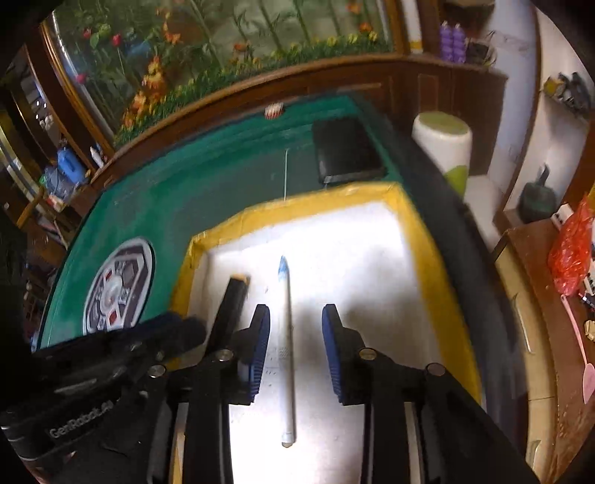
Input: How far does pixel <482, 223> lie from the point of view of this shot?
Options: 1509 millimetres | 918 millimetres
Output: 918 millimetres
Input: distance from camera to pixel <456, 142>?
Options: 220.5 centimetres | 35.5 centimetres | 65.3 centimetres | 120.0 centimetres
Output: 65.3 centimetres
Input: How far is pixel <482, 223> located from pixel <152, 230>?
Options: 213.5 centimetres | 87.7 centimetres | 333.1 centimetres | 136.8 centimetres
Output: 136.8 centimetres
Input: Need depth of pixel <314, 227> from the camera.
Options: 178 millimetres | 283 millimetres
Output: 178 millimetres
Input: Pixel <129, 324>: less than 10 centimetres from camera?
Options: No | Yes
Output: No
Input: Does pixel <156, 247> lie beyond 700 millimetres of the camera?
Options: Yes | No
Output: No
